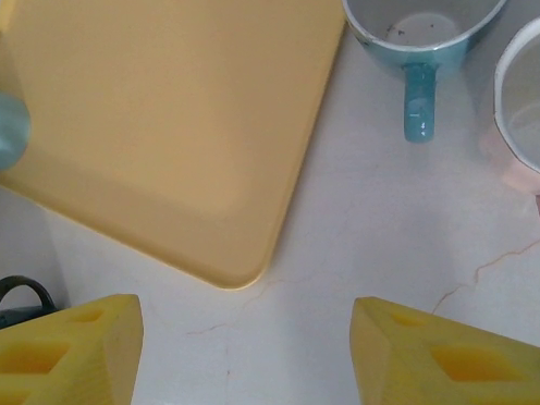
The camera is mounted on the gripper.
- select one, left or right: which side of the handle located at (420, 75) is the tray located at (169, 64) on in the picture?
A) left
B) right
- A
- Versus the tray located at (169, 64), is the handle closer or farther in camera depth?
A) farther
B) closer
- B
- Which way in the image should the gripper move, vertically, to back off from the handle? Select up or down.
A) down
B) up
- A
